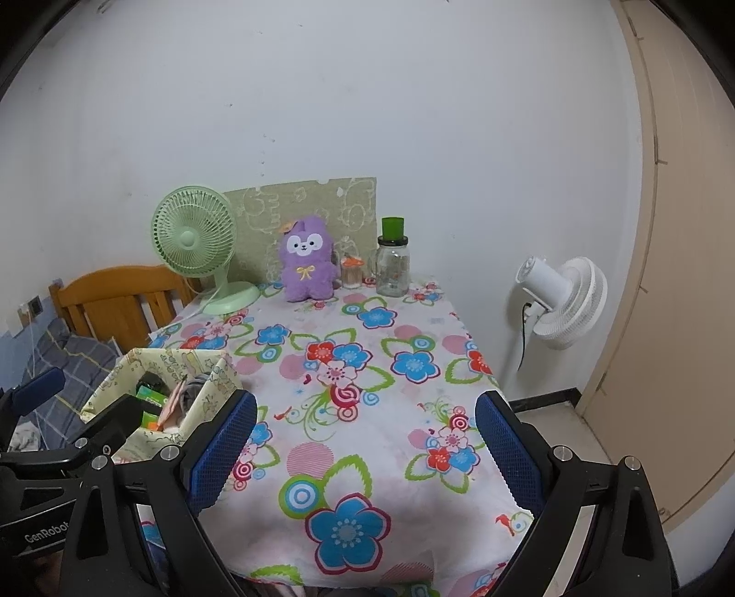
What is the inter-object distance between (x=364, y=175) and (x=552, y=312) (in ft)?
2.10

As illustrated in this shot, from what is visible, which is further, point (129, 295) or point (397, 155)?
point (129, 295)

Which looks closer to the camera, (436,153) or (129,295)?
(436,153)

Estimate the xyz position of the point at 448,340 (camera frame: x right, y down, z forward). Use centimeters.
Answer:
(15.6, 4.8, 51.5)

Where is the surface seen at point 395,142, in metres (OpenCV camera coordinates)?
(0.079, -0.447, 0.633)

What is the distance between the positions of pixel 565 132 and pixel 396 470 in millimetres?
1009

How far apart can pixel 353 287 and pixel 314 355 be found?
0.959 ft

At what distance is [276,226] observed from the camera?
729mm

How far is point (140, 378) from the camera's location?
0.33 meters

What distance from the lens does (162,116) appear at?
0.51m

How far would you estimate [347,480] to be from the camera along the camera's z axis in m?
0.28

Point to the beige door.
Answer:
(662, 275)

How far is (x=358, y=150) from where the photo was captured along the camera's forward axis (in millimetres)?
642

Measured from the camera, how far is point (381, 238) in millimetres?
640

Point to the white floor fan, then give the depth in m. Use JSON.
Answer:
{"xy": [562, 302], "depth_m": 0.641}

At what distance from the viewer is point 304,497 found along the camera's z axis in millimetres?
256

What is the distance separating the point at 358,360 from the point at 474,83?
779 millimetres

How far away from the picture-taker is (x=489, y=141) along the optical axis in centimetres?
62.5

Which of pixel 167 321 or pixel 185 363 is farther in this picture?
pixel 167 321
